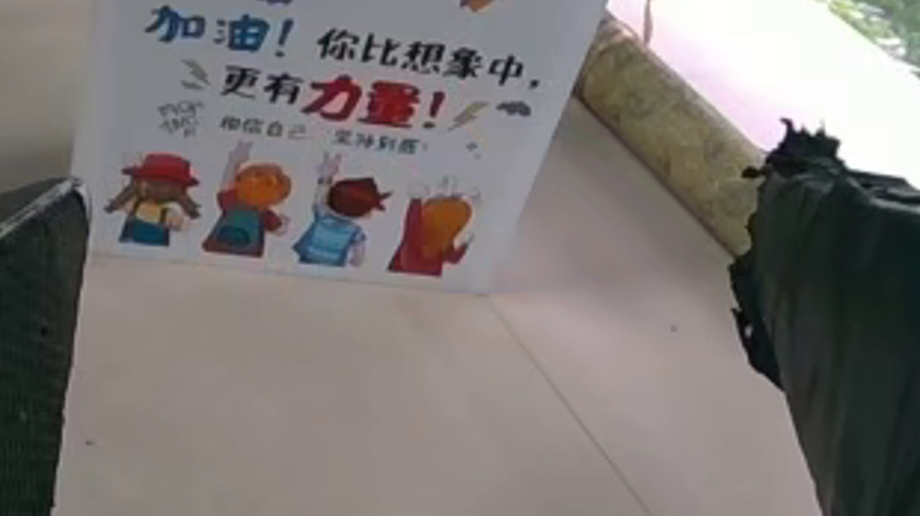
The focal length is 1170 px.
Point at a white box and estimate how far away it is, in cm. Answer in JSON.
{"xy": [339, 45], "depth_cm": 39.7}
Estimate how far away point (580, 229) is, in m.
0.513
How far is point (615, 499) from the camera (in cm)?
39.6
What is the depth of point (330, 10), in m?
0.390
